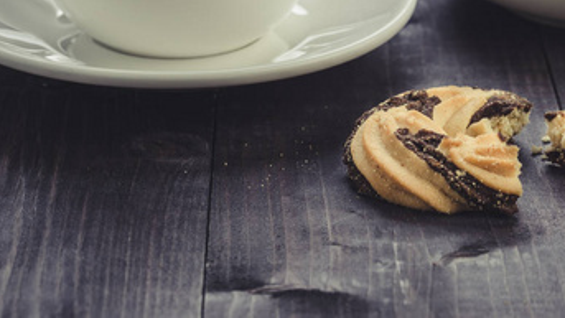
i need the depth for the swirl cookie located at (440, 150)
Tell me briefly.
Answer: Approximately 48 cm.
